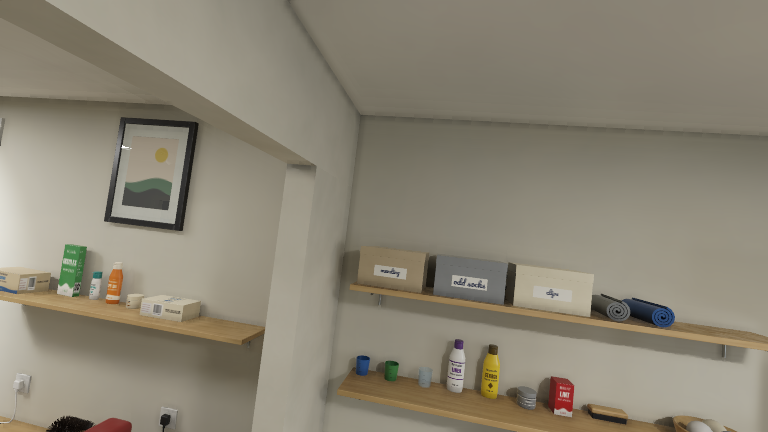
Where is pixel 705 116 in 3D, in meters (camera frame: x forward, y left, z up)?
(1.135, -1.072, 0.332)

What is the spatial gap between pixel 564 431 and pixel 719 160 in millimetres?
1120

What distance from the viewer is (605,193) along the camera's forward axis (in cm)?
130.8

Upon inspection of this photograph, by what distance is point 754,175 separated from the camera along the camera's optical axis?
122.9 centimetres

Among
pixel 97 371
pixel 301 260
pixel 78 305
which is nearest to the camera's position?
pixel 301 260

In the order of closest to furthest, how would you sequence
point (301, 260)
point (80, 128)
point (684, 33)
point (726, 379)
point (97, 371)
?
point (684, 33) → point (301, 260) → point (726, 379) → point (97, 371) → point (80, 128)

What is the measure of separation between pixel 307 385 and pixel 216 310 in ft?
2.06

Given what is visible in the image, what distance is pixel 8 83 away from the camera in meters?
1.63

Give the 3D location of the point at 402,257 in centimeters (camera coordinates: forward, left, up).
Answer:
(123.1, -6.7, -15.0)

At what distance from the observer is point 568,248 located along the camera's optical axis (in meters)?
1.31

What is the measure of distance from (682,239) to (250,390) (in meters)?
1.83

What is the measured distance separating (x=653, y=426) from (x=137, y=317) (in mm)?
2017

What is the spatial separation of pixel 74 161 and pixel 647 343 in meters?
2.70

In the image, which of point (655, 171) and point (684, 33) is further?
point (655, 171)

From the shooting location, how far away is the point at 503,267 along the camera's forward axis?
116.9 cm

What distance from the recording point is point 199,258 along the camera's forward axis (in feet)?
5.18

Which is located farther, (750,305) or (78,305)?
(78,305)

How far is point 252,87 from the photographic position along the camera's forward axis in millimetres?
693

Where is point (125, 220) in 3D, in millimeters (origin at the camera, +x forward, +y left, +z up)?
(1631, 1238, -22)

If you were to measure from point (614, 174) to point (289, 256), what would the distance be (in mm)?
1239

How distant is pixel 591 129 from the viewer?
133.4cm

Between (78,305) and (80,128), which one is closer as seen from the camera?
(78,305)

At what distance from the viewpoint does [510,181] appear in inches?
53.97
